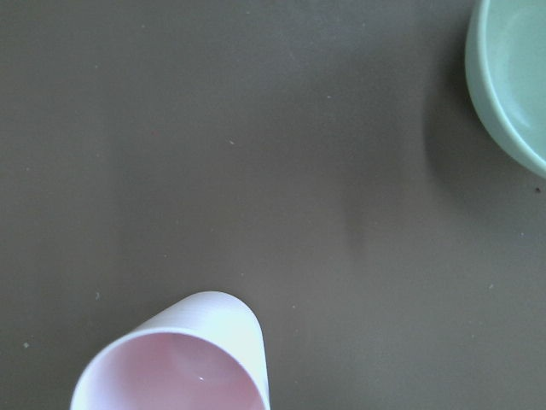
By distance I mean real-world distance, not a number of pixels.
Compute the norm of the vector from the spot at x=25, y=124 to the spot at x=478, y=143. Around 0.255 metres
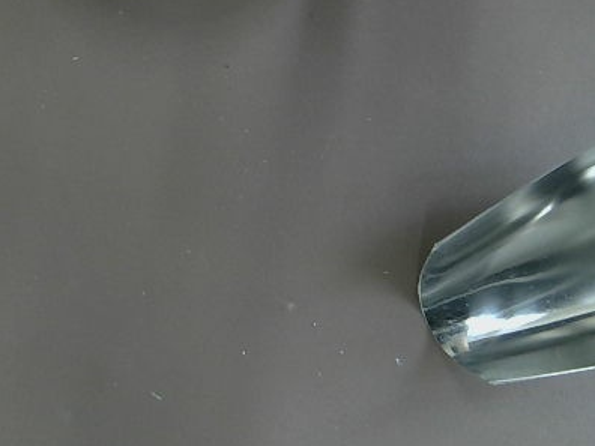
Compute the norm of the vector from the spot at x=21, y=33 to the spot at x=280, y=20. Around 0.134 metres
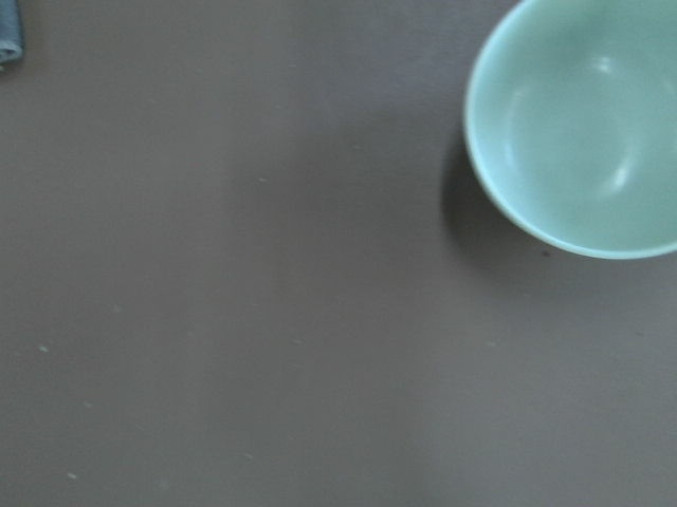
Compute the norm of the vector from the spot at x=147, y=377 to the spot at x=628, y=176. Around 0.297 metres
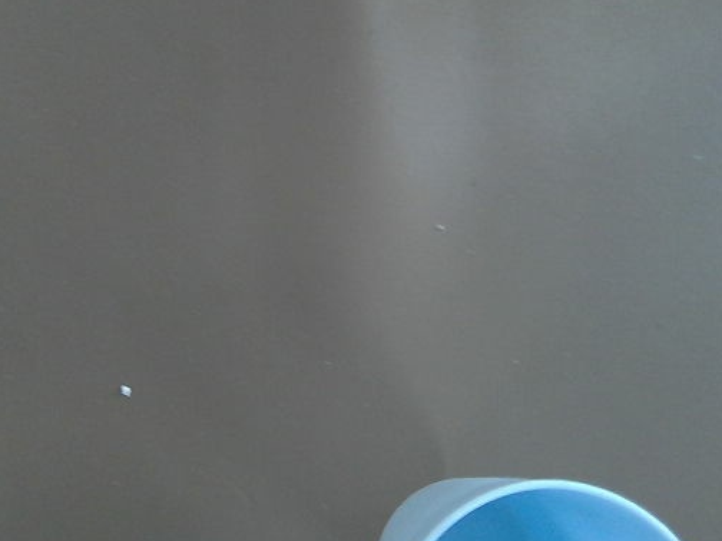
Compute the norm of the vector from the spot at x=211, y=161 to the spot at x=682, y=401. Around 0.226 metres
